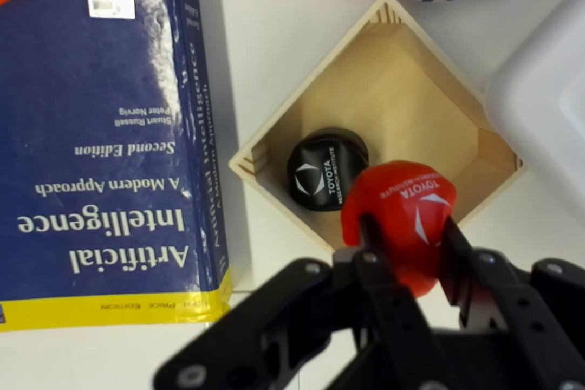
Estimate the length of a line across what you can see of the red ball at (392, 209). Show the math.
Physical span ≈ 4.5 cm
Edge pixels: (354, 180), (440, 245)
Apparent span = √((440 - 354)² + (245 - 180)²) = 108 px
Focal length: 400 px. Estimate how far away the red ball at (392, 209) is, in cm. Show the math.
Depth = focal length · physical span / apparent span = 400 · 4.5 / 108 = 16.7 cm
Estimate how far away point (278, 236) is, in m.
0.302
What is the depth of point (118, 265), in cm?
26.4
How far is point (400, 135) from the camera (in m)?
0.286
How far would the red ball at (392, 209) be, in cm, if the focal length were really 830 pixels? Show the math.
Depth = focal length · physical span / apparent span = 830 · 4.5 / 108 = 34.6 cm
